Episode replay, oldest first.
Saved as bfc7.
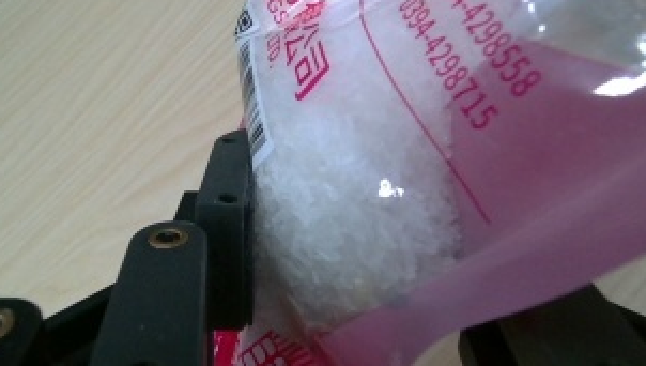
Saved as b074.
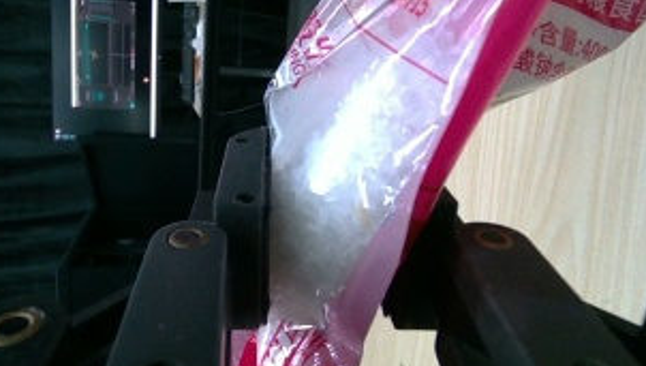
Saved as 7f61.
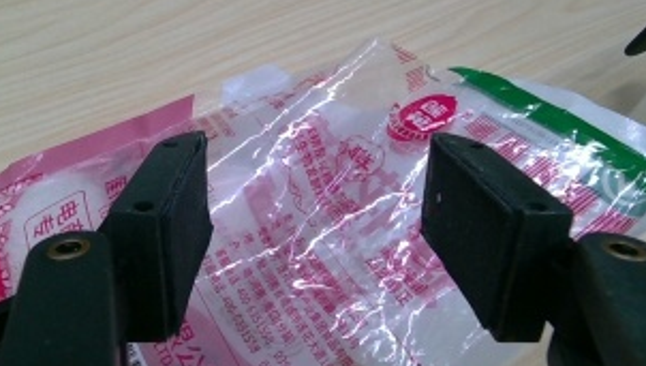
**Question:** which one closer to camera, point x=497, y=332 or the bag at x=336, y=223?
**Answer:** point x=497, y=332

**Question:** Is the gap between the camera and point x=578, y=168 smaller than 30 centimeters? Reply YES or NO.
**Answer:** YES

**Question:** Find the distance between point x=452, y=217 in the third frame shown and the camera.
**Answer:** 9.7 centimeters

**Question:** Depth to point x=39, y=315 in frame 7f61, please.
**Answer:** 5.6 centimeters

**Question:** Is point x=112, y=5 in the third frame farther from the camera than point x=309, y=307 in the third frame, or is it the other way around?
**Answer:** point x=112, y=5 in the third frame

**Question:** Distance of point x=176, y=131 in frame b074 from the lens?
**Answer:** 185.0 centimeters

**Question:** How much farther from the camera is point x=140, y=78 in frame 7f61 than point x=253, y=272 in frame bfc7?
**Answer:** 15.1 centimeters

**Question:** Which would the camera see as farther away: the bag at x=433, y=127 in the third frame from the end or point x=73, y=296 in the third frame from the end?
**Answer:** point x=73, y=296 in the third frame from the end

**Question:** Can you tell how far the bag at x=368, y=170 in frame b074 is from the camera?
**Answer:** 8.0 centimeters

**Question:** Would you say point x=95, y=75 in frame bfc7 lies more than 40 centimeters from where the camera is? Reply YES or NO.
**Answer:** NO

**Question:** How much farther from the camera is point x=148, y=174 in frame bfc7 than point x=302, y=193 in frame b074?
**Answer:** 14.2 centimeters

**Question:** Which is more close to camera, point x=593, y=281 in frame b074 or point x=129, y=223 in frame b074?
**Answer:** point x=593, y=281 in frame b074

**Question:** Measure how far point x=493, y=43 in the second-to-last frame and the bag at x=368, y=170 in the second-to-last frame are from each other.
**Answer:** 2.7 centimeters

